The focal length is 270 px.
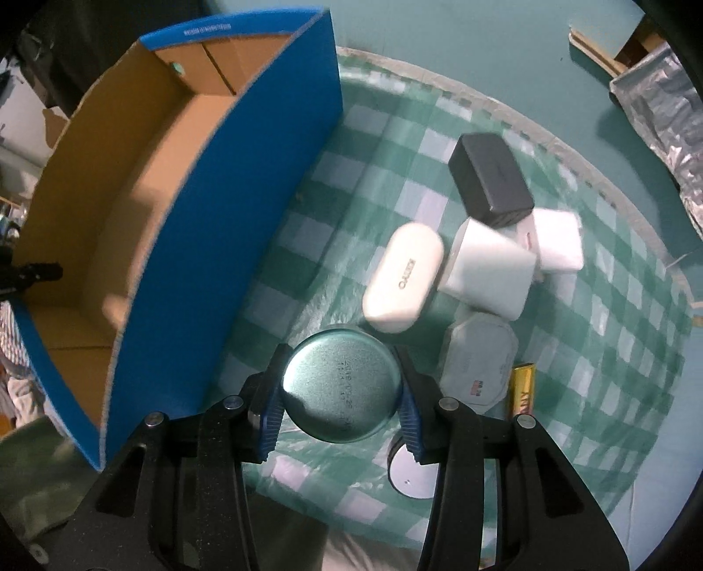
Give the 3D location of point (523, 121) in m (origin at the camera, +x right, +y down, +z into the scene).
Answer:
(0.461, -0.413, 0.474)

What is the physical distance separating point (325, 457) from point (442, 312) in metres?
0.137

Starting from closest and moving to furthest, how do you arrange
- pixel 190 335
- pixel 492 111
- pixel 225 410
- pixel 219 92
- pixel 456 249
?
pixel 225 410 < pixel 190 335 < pixel 456 249 < pixel 219 92 < pixel 492 111

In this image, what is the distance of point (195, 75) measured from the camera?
0.573ft

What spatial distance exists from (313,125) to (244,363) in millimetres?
177

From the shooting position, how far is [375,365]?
94 millimetres

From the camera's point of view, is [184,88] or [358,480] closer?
[358,480]

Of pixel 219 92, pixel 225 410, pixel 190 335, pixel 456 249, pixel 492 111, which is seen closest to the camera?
pixel 225 410

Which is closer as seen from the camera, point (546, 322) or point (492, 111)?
point (546, 322)

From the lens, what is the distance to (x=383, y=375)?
93 mm

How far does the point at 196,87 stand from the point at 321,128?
0.166 meters

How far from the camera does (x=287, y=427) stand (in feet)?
0.584

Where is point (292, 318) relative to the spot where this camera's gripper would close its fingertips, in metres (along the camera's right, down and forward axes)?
(-0.035, -0.013, 0.058)

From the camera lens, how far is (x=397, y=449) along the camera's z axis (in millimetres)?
147

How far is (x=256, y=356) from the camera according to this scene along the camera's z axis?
0.610 feet

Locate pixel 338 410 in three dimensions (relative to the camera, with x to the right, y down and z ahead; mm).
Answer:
(-1, 46, 91)

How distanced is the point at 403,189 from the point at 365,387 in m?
0.151

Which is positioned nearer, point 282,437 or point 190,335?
point 190,335

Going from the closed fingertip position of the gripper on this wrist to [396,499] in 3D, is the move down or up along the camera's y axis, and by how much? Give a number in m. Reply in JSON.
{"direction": "down", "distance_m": 0.135}

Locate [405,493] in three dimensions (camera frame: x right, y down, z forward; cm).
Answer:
(4.3, 14.1, 13.9)

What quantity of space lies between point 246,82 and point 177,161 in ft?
0.335

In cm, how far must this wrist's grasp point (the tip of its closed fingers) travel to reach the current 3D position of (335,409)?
3.9

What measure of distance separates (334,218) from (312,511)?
23.9 centimetres

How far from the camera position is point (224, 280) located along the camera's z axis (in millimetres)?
150

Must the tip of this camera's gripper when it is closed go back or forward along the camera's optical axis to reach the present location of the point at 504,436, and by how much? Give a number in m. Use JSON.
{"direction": "back", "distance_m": 0.067}

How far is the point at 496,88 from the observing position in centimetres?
44.1

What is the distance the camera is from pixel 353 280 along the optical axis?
0.612 ft
